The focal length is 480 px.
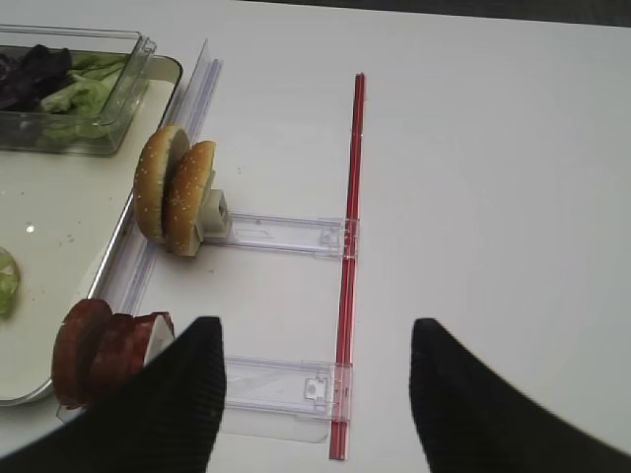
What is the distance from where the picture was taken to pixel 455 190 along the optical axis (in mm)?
445

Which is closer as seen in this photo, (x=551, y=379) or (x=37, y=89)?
(x=551, y=379)

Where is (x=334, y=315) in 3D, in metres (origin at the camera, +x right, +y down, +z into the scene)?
(0.013, 0.072, 0.367)

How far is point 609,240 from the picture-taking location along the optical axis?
41.6 cm

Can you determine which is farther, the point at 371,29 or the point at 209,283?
the point at 371,29

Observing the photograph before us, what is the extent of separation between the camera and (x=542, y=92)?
0.534 metres

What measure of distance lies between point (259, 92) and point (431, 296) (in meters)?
0.289

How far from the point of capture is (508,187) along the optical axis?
0.449 m

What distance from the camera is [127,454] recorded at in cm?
6.5

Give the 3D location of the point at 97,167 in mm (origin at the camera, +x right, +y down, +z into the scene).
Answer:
(-205, -51, 449)

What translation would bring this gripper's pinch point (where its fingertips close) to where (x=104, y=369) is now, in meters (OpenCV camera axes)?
(-0.125, 0.053, 0.165)

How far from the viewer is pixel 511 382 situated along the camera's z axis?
34.0 cm

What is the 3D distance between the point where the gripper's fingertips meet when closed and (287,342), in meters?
0.241

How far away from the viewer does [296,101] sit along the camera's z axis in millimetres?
515

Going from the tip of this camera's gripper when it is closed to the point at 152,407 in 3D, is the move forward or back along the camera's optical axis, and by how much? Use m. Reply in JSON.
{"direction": "back", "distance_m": 0.041}

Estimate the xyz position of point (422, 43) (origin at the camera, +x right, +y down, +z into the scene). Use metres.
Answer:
(0.126, -0.215, 0.584)

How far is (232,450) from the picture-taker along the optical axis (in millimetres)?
309

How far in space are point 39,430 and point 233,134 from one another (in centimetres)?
29.4

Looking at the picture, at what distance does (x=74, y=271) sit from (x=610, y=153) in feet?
1.647

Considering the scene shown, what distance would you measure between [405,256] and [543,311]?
4.41 inches

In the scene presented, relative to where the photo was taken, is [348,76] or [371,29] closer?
[348,76]

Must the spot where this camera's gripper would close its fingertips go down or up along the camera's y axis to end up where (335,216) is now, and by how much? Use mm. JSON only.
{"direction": "up", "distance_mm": 38}

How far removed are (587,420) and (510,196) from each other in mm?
196

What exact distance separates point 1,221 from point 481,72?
0.505 metres

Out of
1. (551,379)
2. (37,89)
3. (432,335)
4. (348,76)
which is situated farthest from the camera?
(348,76)

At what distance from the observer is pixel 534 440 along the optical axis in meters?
0.068

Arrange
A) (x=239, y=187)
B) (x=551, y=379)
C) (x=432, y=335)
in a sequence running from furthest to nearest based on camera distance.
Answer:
1. (x=239, y=187)
2. (x=551, y=379)
3. (x=432, y=335)
